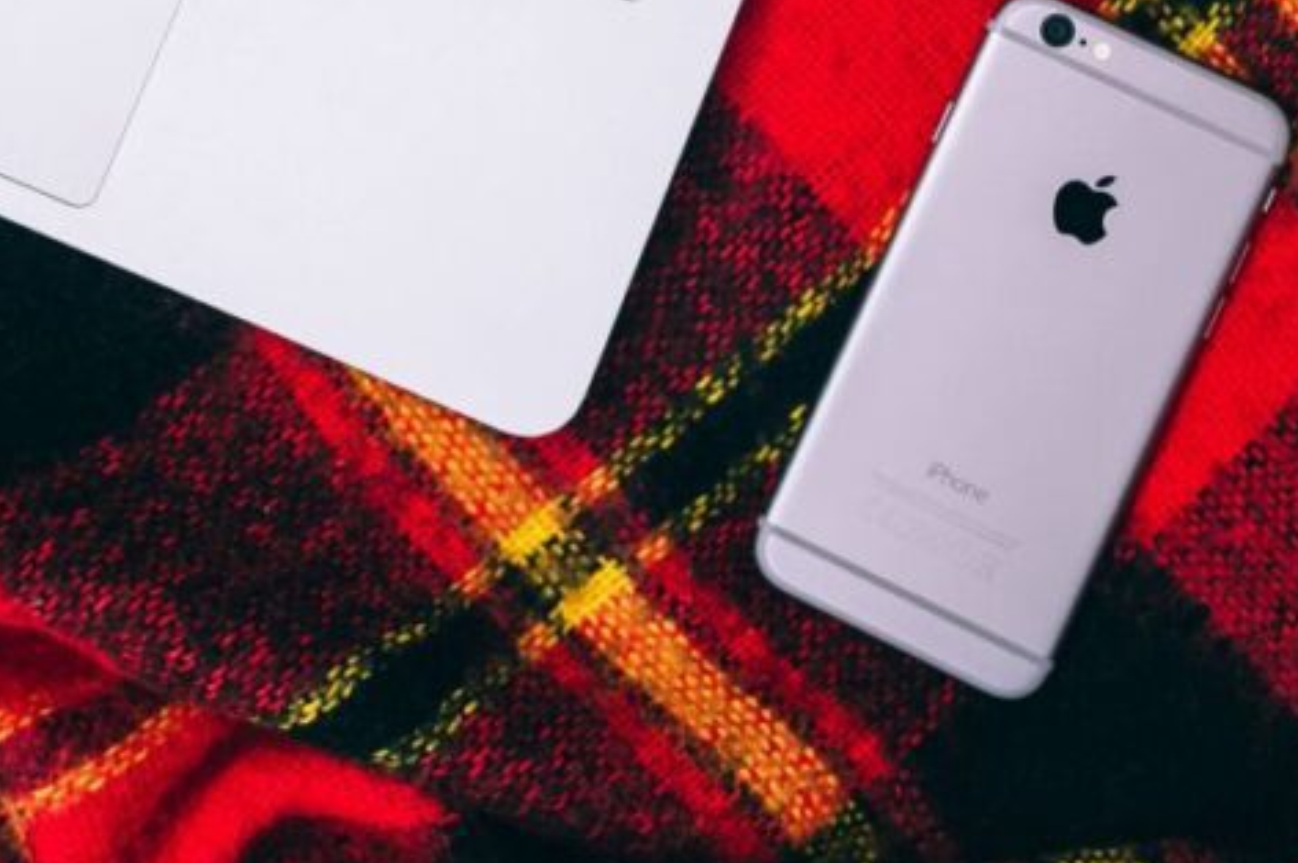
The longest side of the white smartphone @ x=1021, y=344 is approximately 0.140 m.
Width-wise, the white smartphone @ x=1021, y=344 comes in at 0.066 m.
